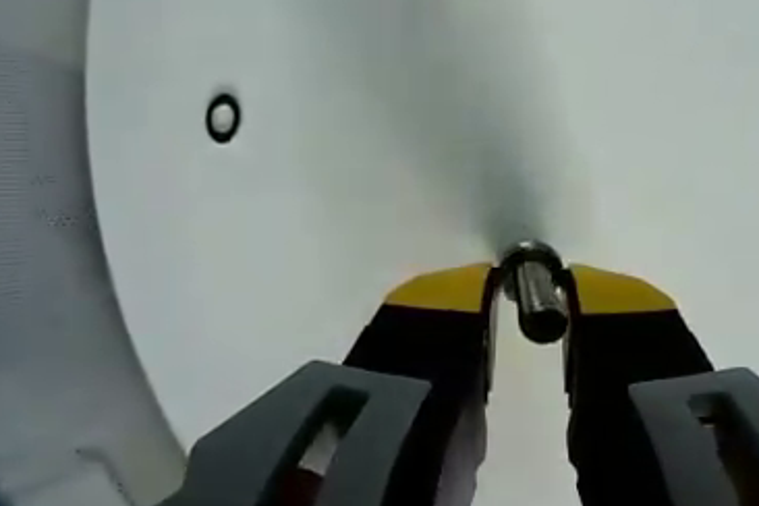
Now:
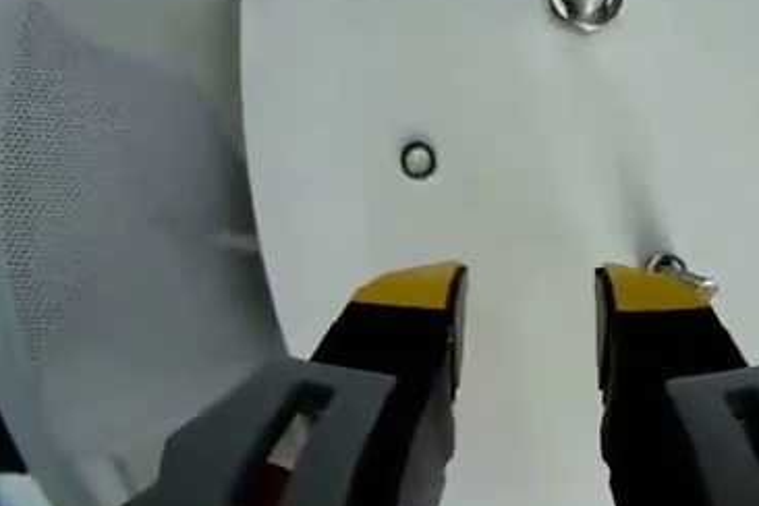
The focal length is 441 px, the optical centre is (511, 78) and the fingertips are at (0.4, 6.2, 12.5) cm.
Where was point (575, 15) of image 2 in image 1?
out of view
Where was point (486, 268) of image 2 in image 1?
[305, 246]
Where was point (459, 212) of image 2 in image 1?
[264, 181]
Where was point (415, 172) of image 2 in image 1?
[220, 133]
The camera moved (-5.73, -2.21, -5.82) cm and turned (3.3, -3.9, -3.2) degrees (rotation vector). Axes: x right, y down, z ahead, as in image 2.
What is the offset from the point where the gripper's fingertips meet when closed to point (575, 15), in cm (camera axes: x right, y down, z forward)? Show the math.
Match in image 1: out of view, so can't triangulate
Depth ≈ 21.0 cm
Right of the camera = (x - centre x) * depth / focal length = (575 - 511) * 21.0 / 441 = 3.0 cm
Down from the camera = (y - centre y) * depth / focal length = (15 - 78) * 21.0 / 441 = -3.0 cm
From the fingertips = (right, down, depth) - fingertips = (3.0, -3.0, 21.0) - (0.4, 6.2, 12.5) = (2.6, -9.2, 8.5) cm
Between the fingers? no
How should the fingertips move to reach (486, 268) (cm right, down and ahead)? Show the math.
Match in image 1: (305, 246)
Lens distortion: too large to triangulate
Depth ≈ 19.1 cm
Right of the camera ≈ -1.2 cm
Down from the camera ≈ 8.8 cm
From the fingertips = (right, down, depth) - fingertips = (-1.2, 8.8, 19.1) - (0.4, 6.2, 12.5) = (-1.6, 2.6, 6.6) cm
Between the fingers? no
